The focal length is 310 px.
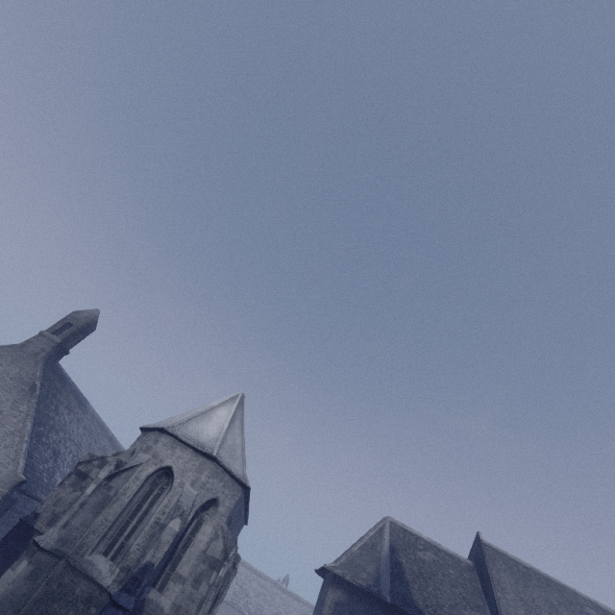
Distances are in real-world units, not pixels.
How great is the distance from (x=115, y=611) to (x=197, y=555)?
365 centimetres

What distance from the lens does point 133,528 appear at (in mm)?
12602

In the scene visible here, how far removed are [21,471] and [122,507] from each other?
7.33 m

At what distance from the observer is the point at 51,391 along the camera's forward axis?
20.6 m

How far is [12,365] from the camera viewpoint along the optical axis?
19297mm

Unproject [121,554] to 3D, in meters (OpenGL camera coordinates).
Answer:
(-7.19, -9.57, -11.89)

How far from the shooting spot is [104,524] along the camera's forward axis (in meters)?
12.1

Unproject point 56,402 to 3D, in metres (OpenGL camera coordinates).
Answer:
(-17.14, -6.45, -20.97)

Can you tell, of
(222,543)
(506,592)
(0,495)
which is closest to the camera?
(222,543)

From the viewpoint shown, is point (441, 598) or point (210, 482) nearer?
point (210, 482)

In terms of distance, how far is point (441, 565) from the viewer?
19.0 m

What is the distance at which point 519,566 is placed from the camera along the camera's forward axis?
20.0 metres

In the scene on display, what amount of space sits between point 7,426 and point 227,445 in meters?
12.3

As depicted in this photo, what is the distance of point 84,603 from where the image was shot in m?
10.7

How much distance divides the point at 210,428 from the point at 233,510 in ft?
13.5

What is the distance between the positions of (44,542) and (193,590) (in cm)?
592

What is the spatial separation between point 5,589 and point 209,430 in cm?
808

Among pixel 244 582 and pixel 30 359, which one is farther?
pixel 244 582

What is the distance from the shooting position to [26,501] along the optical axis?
1650 cm

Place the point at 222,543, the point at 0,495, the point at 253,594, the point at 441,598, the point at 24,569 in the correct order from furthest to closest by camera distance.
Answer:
the point at 253,594, the point at 441,598, the point at 0,495, the point at 222,543, the point at 24,569

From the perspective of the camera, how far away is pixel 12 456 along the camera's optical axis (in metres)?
15.7

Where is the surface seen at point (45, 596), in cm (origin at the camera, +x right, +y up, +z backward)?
(-898, -990, -1055)

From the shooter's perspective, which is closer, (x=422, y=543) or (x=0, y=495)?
(x=0, y=495)
